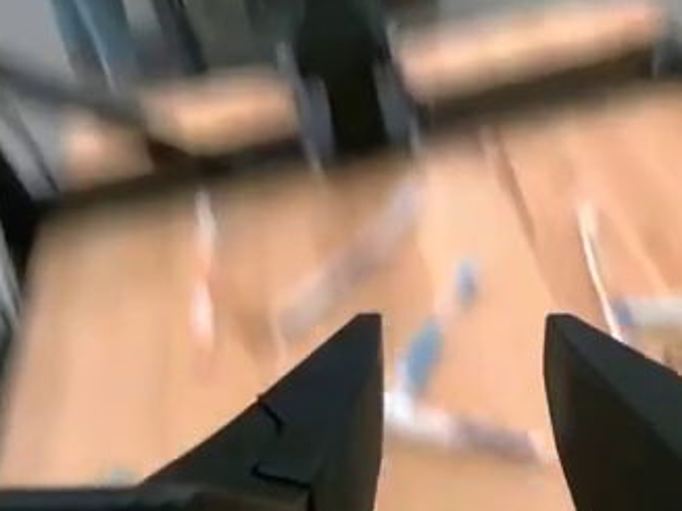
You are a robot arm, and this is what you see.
### Checking: how far is the surface at column 359, row 34 from my camera right now in cm? Format: JSON
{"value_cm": 60.6}

### Checking: how far is the surface at column 653, row 457 from my camera right now in cm? Format: JSON
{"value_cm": 6.8}

### Checking: how far is the surface at column 303, row 230 from my camera right now in cm? Format: JSON
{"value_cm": 66.4}

### Checking: how far is the surface at column 311, row 478 from my camera right now in cm? Format: JSON
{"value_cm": 5.9}

